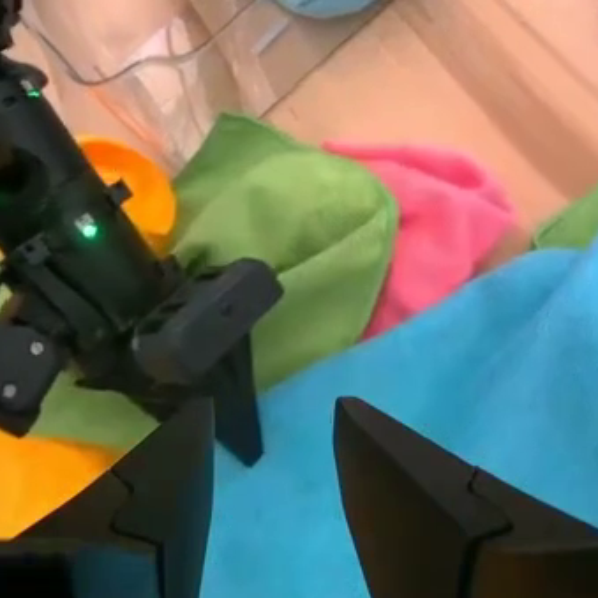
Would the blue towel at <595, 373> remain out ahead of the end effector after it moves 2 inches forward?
Yes.
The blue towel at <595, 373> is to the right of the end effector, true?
Yes.
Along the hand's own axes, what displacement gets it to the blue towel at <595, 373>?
5.6 inches to the right, 1.9 inches down, 4.6 inches forward.
